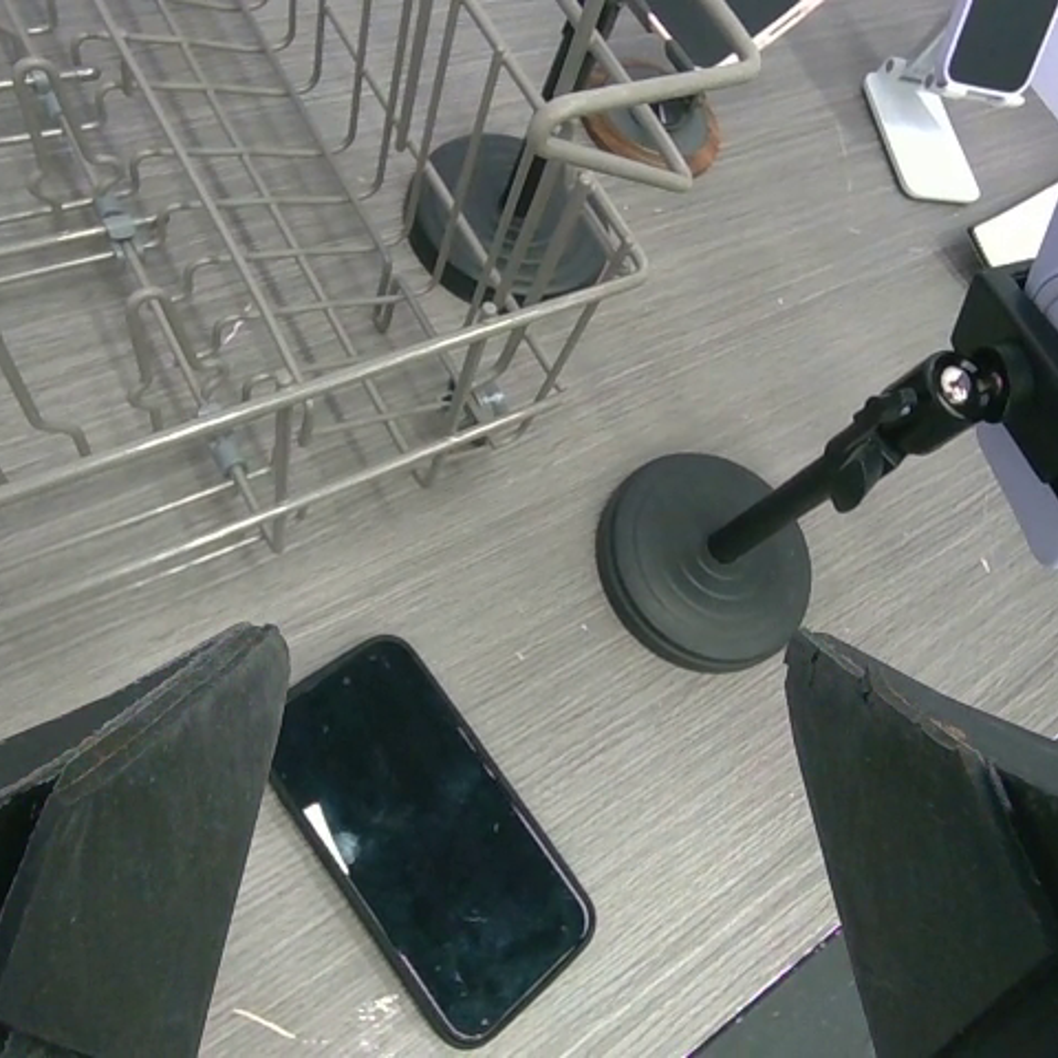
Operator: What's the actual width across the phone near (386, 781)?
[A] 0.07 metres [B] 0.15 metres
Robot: [A]
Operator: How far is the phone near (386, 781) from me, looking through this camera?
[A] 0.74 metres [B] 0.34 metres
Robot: [B]
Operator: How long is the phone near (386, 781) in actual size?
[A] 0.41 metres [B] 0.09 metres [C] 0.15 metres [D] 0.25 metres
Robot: [C]
